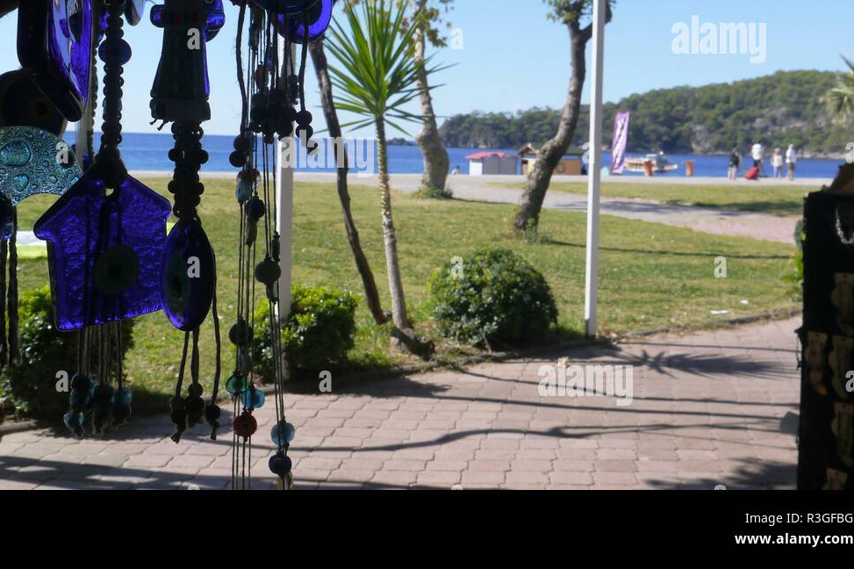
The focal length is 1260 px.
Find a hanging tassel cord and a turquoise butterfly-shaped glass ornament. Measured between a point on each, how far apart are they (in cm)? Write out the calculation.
Hanging tassel cord: pixel (13, 298), depth ≈ 89.6 cm
Turquoise butterfly-shaped glass ornament: pixel (8, 155), depth ≈ 83.4 cm
Gap across the image ≈ 10.1 cm
Depth gap = 89.6 − 83.4 = 6.2 cm
Total distance = √(gap across the image² + depth gap²) = √(10.1² + 6.2²) = 11.9 cm
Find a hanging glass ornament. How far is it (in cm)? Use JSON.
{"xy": [53, 11], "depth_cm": 74.0}
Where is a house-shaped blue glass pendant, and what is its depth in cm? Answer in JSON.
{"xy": [104, 248], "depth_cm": 80.7}
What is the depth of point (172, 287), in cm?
79.4
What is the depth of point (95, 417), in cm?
84.0
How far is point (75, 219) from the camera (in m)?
0.807
